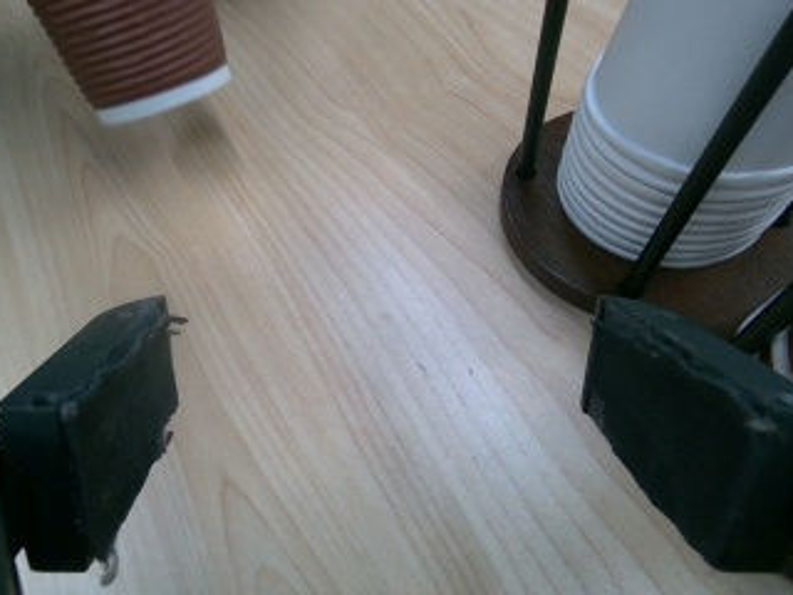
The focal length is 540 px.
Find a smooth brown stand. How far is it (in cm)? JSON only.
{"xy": [714, 293], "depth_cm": 18.6}
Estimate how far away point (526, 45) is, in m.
0.28
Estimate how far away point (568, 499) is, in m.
0.17
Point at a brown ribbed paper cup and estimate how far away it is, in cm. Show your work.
Pixel: (137, 45)
Edge pixels: (65, 61), (224, 61)
Apparent size = 224 − 65 = 159 px
Actual size ≈ 6.2 cm
Depth = focal length × actual size / apparent size = 540 × 6.2 / 159 = 21.1 cm
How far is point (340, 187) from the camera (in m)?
0.25
